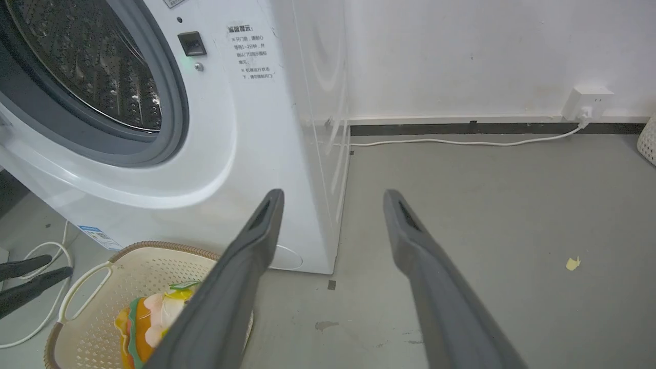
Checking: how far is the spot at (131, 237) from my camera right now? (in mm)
Approx. 556 mm

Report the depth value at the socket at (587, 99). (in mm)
Approx. 665 mm

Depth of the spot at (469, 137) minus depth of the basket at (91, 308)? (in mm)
Approx. 374 mm

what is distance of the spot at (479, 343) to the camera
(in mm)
Approx. 54 mm

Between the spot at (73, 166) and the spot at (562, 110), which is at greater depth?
The spot at (562, 110)

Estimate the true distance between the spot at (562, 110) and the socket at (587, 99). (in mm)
Approx. 69 mm

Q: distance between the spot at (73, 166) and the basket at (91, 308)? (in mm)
Approx. 262 mm

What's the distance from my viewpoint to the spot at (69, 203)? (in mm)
Approx. 495 mm

